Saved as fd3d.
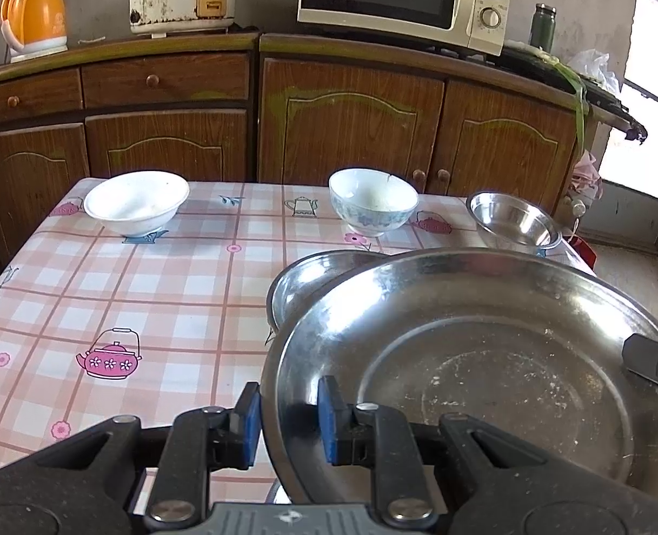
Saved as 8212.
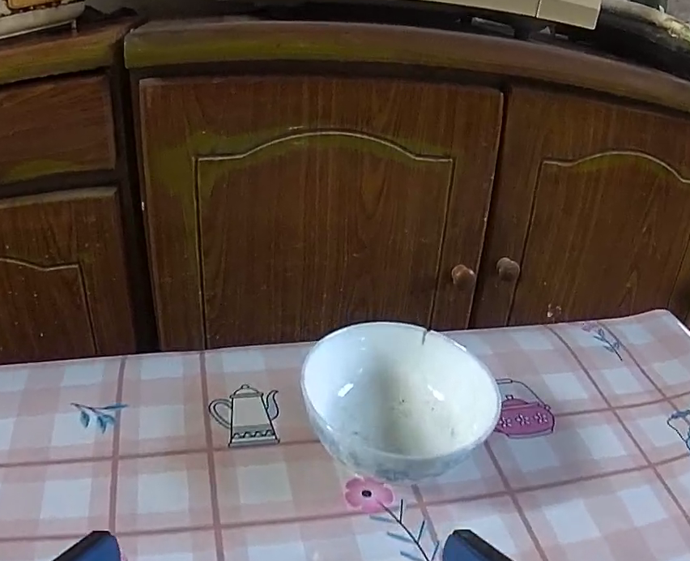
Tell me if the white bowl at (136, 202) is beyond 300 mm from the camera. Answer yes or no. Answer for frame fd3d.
yes
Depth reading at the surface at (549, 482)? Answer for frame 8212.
345 mm
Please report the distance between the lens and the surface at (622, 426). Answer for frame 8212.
398 mm
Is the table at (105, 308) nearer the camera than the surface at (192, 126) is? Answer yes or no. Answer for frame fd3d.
yes
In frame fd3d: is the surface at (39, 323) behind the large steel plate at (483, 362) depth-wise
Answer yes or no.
yes
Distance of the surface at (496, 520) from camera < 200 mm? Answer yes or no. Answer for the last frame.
no
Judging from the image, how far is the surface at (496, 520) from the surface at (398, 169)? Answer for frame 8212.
328 mm
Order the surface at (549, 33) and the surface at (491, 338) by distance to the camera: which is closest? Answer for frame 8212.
the surface at (491, 338)
